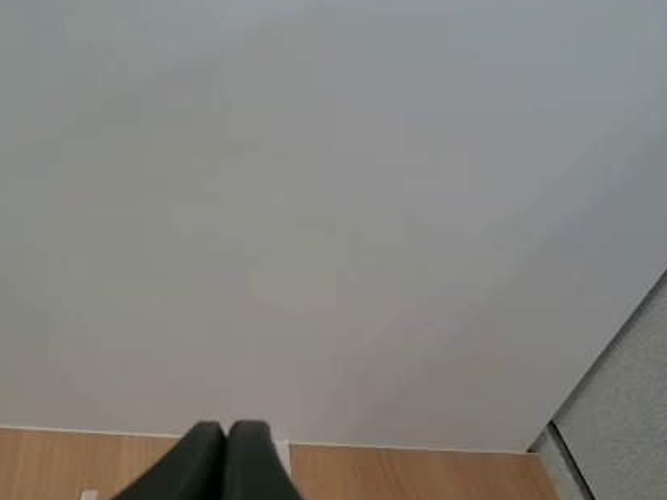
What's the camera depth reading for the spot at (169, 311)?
46.5 cm
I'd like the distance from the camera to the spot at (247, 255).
44.4 cm
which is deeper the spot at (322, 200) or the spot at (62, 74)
The spot at (322, 200)
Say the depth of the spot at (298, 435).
58.0 cm
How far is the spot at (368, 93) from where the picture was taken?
38.3 cm
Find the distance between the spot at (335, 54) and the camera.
36.5 cm
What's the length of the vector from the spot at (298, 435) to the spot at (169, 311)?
19.2 cm
